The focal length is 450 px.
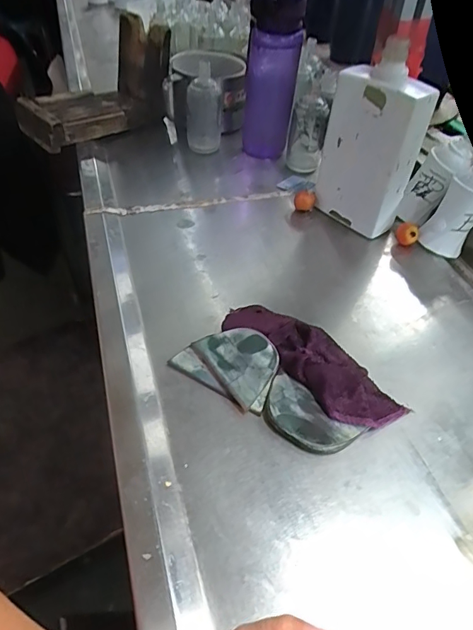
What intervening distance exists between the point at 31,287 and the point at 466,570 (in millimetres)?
1284

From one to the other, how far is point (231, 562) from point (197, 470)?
7.2 cm

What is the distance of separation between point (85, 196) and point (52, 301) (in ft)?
2.671

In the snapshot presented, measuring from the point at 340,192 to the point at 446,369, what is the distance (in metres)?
0.271

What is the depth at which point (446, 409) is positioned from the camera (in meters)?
0.409

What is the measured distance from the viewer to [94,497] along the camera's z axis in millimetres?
894

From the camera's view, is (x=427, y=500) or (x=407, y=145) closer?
(x=427, y=500)

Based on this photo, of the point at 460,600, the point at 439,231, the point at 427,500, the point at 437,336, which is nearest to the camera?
the point at 460,600

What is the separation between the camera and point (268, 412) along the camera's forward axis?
1.233ft

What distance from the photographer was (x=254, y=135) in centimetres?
71.6

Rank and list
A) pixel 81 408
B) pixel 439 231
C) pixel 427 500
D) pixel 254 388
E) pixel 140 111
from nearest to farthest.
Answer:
pixel 427 500 < pixel 254 388 < pixel 439 231 < pixel 140 111 < pixel 81 408

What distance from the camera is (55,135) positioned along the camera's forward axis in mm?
672

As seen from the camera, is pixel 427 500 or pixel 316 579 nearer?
pixel 316 579

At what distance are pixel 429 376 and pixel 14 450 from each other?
2.966 feet

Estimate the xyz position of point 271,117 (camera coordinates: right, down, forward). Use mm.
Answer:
(53, -301, 699)

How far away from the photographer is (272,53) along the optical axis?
25.25 inches

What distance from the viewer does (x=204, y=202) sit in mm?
629

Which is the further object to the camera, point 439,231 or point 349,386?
point 439,231

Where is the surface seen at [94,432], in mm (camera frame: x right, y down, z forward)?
(-321, 266, 996)

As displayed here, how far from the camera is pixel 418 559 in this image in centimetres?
30.9

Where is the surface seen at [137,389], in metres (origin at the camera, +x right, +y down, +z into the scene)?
(-0.089, 0.067, 0.396)

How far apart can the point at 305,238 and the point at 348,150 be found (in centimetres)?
11.7

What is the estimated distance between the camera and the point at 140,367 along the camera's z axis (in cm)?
41.5
